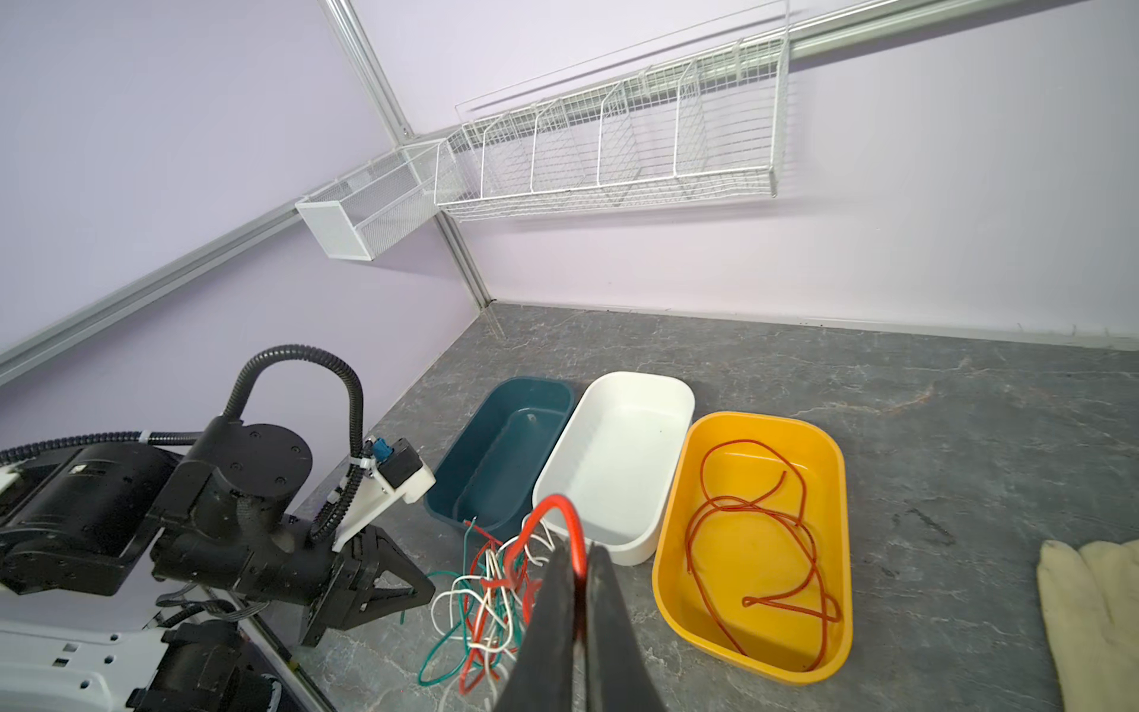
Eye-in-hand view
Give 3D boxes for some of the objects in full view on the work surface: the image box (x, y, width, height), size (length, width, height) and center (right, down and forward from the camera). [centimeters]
- yellow plastic bin: [653, 412, 199, 273]; [24.2, 16.7, 5.6]; [19.5, 17.5, 42.9] cm

